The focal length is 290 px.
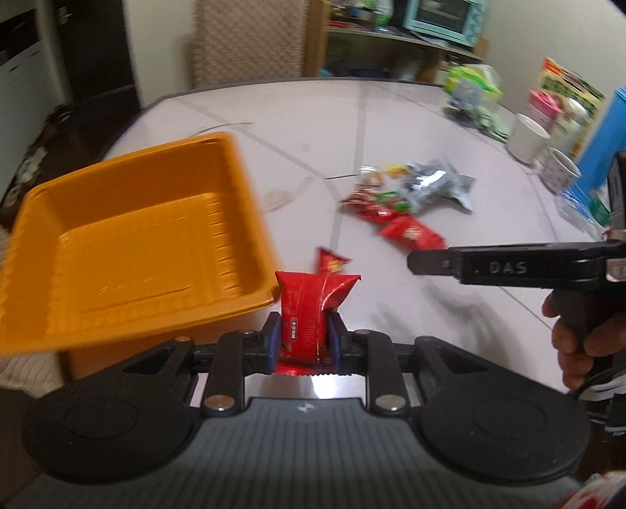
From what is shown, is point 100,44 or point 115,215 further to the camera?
point 100,44

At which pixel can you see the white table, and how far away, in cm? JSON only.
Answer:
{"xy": [313, 125], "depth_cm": 44.9}

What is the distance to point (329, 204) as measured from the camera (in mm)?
342

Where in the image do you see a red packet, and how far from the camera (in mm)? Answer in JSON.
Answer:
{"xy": [309, 309], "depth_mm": 141}

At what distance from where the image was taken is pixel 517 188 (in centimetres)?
41.9

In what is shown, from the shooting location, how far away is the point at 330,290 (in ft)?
0.48

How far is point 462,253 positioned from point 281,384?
0.17m

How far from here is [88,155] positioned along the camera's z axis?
1.52 metres

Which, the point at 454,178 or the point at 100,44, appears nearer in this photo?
the point at 454,178

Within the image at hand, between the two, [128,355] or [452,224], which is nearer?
[128,355]

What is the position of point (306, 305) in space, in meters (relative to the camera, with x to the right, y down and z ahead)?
(0.001, 0.029, 0.143)

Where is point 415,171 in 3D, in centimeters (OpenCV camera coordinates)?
(14.5, -10.0, 35.6)

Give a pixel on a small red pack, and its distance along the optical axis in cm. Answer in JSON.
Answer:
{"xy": [331, 262], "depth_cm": 26.9}

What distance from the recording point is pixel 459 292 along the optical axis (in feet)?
0.93

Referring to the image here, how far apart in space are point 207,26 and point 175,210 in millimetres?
940

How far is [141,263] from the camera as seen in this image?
268mm

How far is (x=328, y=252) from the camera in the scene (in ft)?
0.90

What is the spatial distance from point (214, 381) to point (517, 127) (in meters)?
0.67

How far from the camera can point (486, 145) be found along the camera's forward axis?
0.50 m

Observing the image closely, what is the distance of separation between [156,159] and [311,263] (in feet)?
0.67

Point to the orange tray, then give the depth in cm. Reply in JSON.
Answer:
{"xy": [129, 239], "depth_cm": 28.3}
